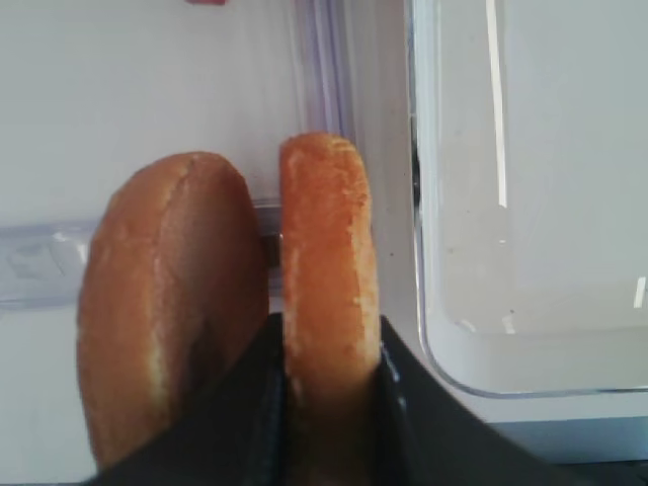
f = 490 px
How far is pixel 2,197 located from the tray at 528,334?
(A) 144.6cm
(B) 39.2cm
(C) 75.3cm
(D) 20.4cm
D
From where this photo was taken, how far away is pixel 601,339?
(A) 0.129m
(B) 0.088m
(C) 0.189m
C
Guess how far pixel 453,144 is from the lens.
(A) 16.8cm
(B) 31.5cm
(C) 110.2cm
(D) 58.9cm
A
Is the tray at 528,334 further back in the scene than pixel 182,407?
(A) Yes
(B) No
A
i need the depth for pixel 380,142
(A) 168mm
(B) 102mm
A
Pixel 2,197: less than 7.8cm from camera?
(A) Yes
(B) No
B
